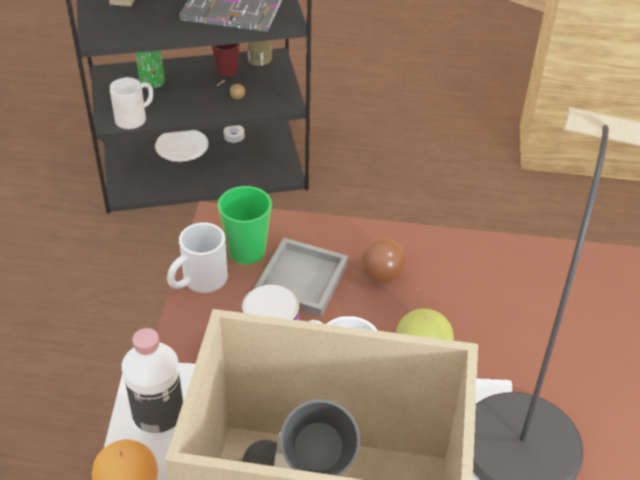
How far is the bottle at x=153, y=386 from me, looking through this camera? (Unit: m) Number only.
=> 1.11
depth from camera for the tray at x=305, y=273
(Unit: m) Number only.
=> 1.40
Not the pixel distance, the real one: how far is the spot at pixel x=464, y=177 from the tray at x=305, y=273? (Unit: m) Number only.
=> 1.36
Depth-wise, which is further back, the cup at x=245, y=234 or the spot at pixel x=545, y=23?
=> spot at pixel x=545, y=23
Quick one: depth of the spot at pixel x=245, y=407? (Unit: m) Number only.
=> 1.16
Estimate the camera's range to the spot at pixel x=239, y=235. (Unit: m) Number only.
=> 1.36
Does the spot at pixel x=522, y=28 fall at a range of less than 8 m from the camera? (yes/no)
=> Yes.
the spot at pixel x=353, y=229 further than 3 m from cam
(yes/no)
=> No.
